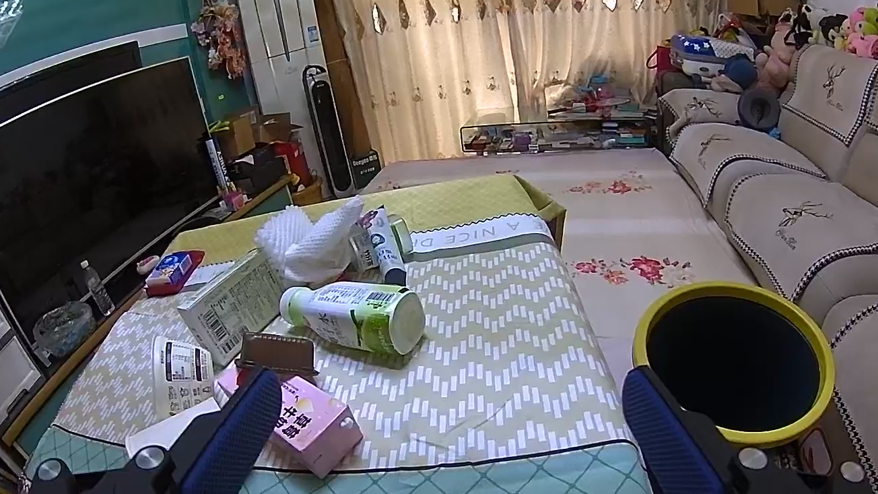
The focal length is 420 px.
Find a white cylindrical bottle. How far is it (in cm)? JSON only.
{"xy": [378, 318], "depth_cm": 32.8}
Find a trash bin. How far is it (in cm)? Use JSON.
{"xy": [736, 354], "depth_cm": 42.1}
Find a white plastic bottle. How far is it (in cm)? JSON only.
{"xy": [101, 296], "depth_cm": 122.7}
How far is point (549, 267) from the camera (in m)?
0.440
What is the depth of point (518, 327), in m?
0.368
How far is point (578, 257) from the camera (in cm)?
142.3
